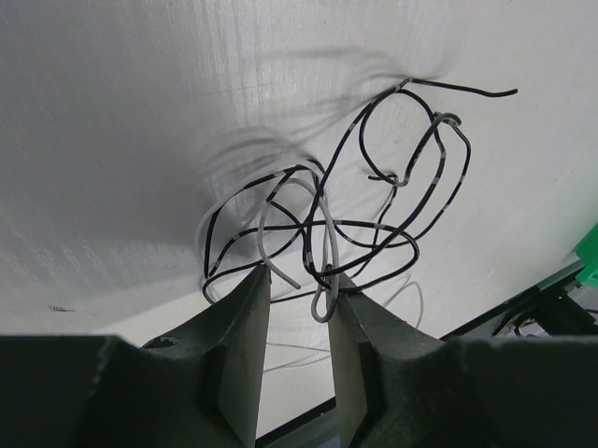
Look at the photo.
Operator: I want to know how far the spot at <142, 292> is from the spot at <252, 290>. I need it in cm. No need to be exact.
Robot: Around 5 cm, point to point.
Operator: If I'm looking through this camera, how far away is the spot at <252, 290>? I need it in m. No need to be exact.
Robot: Close to 0.11 m.
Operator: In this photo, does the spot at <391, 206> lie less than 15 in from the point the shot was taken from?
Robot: Yes.
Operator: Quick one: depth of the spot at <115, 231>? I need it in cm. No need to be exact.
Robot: Somewhere near 11 cm.
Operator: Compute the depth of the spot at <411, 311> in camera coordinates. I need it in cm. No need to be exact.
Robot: It's about 30 cm away.
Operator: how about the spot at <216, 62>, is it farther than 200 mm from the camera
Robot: No.
